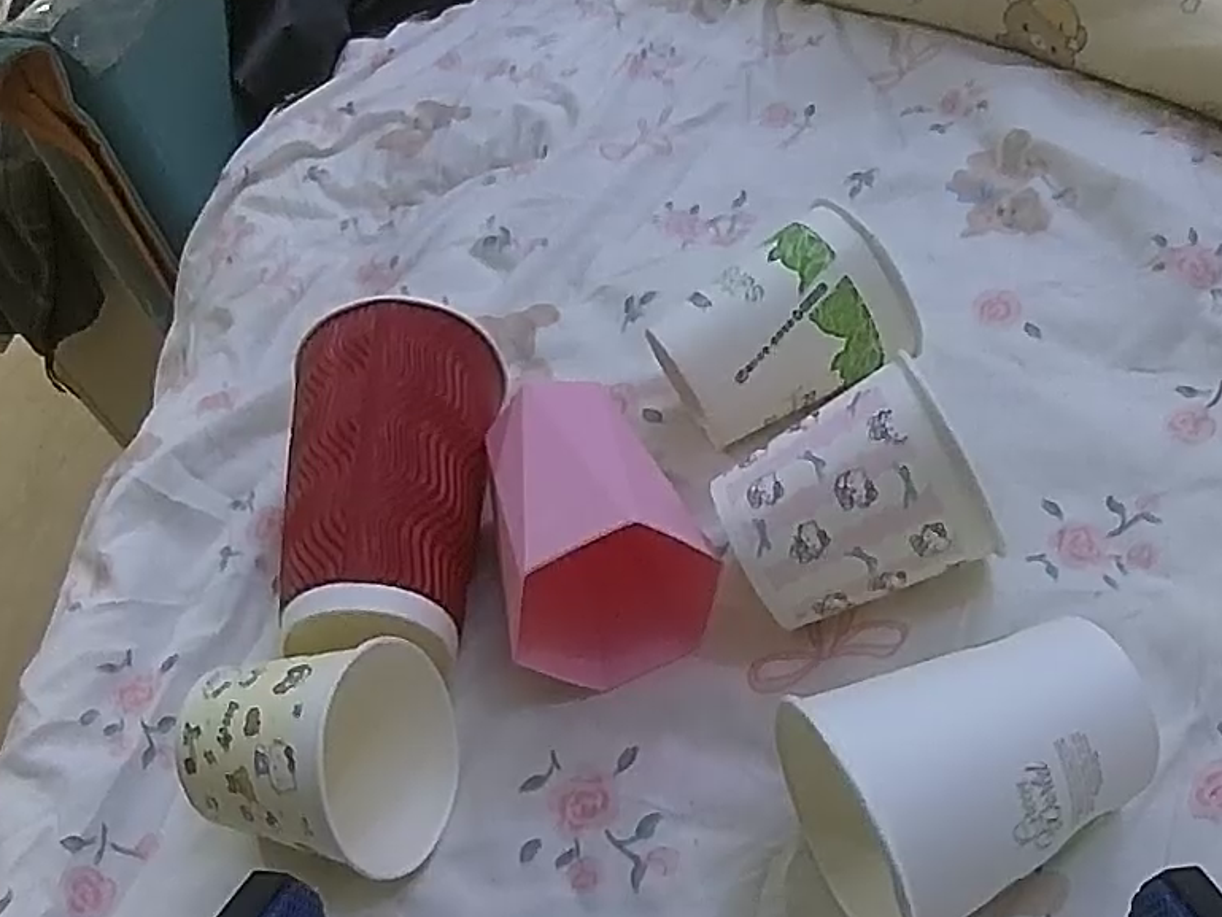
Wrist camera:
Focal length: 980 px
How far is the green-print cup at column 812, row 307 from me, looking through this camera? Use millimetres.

317 millimetres

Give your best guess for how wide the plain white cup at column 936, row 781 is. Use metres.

0.056 metres

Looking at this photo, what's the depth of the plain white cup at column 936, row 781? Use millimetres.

204 millimetres

